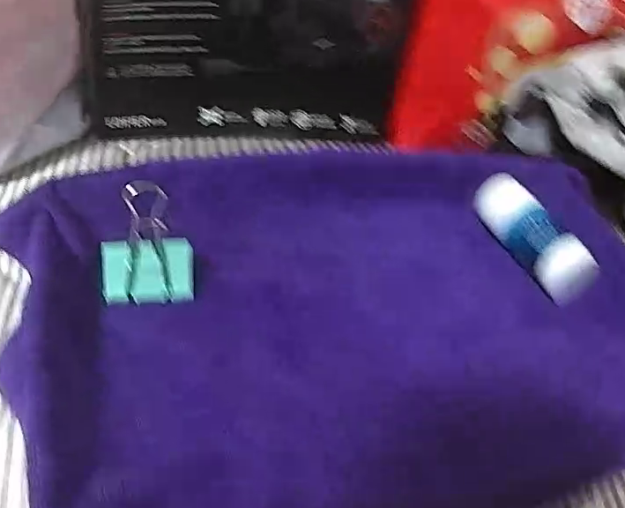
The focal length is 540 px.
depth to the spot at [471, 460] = 210 mm
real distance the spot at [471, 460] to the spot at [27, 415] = 177 mm
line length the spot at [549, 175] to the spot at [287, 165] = 182 mm
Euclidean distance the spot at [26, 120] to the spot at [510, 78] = 320 mm
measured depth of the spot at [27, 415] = 162 mm
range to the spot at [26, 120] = 308 mm
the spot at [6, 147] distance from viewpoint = 303 mm
